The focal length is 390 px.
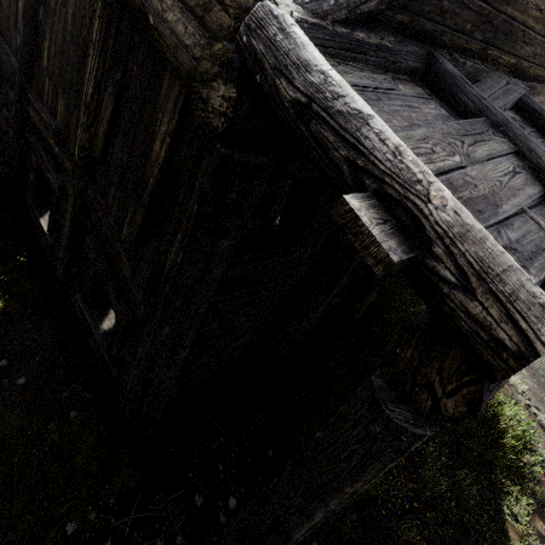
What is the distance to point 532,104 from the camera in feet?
17.3

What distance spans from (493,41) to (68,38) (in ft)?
16.7

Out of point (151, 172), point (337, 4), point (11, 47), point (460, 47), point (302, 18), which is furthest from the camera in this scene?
point (11, 47)

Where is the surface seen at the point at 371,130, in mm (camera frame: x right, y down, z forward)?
(514, -771, 2106)

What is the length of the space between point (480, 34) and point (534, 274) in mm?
3222

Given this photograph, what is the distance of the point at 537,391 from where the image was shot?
1492cm

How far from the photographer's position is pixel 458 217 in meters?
1.97

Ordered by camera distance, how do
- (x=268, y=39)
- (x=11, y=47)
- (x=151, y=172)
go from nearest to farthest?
(x=268, y=39) → (x=151, y=172) → (x=11, y=47)

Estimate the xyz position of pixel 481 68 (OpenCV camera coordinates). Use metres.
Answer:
(2.43, -2.44, 4.75)

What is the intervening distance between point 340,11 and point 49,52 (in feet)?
14.4

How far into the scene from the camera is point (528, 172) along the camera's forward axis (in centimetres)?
345

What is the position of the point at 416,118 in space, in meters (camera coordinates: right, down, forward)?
(1.08, -1.20, 3.05)

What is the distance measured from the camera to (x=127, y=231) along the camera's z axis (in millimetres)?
4224

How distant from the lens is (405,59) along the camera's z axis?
351cm

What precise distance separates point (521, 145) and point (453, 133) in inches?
35.0

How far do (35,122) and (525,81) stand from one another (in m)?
7.60

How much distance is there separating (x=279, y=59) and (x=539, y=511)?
8885 millimetres

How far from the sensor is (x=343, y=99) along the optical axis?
2166mm

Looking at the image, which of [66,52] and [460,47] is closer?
[460,47]

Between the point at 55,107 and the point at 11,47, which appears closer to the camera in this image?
the point at 55,107

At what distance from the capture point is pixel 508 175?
314 centimetres

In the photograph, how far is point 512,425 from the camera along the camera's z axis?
845 centimetres

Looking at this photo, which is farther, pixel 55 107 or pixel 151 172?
pixel 55 107
